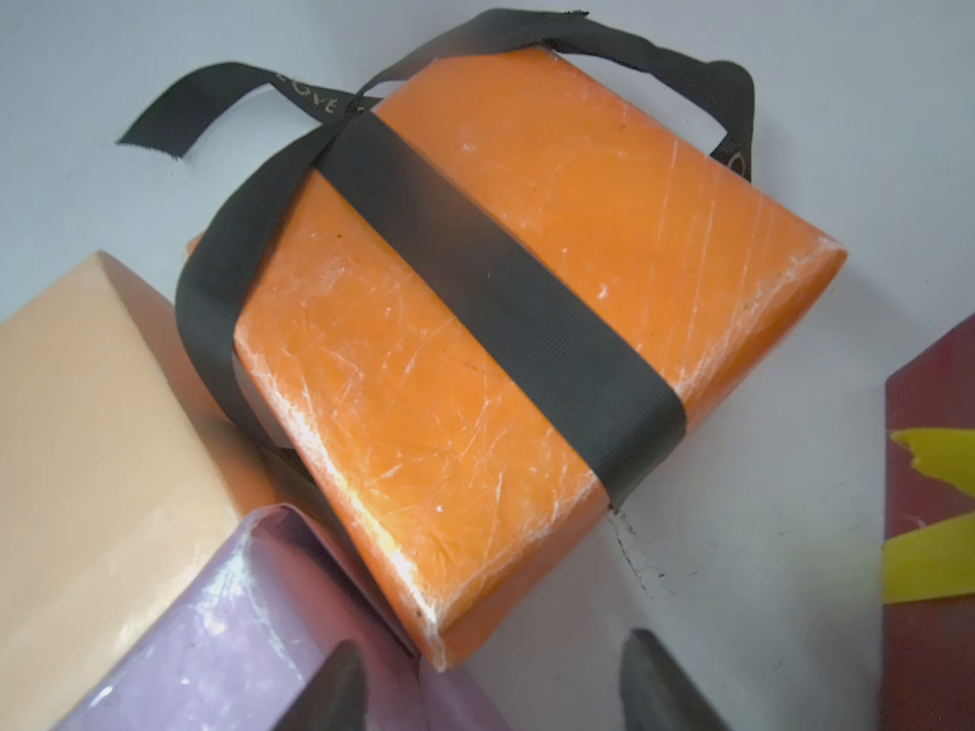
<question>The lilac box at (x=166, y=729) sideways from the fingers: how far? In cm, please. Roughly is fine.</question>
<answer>Left: 6 cm.</answer>
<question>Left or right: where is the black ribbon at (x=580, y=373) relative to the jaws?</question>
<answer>Right.</answer>
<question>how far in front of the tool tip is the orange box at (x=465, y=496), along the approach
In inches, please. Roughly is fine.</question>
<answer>Roughly 1 in.</answer>
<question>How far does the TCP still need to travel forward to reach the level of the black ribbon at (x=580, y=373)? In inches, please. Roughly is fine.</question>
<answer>Roughly 2 in.</answer>
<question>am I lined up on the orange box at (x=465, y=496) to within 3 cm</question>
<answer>Yes.</answer>
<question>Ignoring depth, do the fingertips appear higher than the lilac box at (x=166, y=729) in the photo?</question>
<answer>Yes.</answer>
